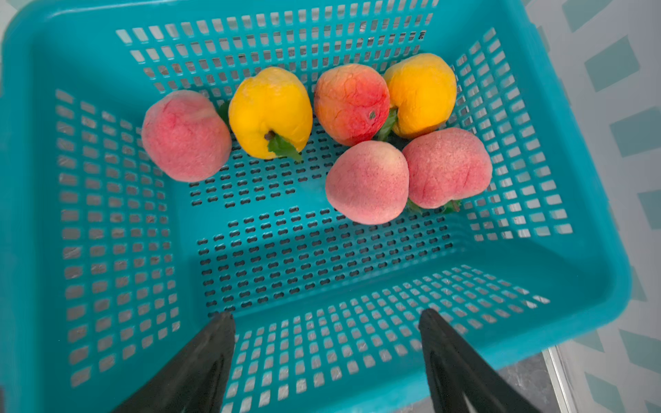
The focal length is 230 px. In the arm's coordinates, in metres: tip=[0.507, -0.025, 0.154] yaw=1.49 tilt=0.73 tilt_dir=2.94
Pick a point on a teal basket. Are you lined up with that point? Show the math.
Teal basket: pixel (589, 286)
Going straight down, the gripper lands at: (312, 293)
Gap right in the picture ≈ 0.179 m
Gap up in the picture ≈ 0.015 m
Picture right, in the arm's axes = (cos(yaw), sin(yaw)) = (cos(1.49), sin(1.49)) = (0.081, 0.997)
Picture up, in the arm's axes = (-sin(yaw), cos(yaw)) = (-0.997, 0.081)
Move = gap right × picture right + gap up × picture up = 0.179 × (0.081, 0.997) + 0.015 × (-0.997, 0.081) = (0.000, 0.180) m
Target = tip + move = (0.507, -0.025) + (0.000, 0.180) = (0.507, 0.155) m
Length of the move = √(0.000² + 0.180²) = 0.180 m
Lined up (within 0.02 m)? 0.180 ≥ 0.02, so no
